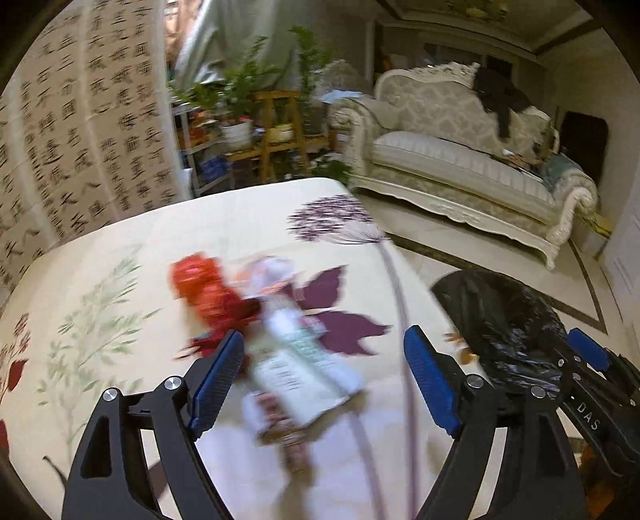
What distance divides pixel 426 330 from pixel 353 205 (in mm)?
209

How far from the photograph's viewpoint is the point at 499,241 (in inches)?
52.78

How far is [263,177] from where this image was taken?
1.142 metres

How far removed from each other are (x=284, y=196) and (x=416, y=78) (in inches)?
80.48

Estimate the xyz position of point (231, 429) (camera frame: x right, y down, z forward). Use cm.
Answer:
(-6.1, 10.6, 12.9)

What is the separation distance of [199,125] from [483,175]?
1.680m

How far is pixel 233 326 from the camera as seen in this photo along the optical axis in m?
0.153

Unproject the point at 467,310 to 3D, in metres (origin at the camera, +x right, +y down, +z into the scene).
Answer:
(0.229, 0.066, 0.337)

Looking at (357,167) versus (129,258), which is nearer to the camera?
(129,258)

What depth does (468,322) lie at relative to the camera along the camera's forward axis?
332mm

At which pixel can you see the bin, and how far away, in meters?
(499, 320), 0.338 meters

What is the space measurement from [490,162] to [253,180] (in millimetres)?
1445

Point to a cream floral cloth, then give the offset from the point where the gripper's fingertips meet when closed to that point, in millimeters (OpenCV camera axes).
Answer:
(120, 280), offset (-252, -20, 97)

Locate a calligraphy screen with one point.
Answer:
(60,139)

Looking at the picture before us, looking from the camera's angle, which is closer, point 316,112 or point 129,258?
point 129,258

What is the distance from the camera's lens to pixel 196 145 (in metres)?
1.060

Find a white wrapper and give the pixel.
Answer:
(297, 360)

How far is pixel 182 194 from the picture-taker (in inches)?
36.54

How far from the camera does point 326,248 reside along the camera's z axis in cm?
26.4

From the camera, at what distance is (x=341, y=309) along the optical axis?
0.672ft

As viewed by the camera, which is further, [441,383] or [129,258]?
[129,258]
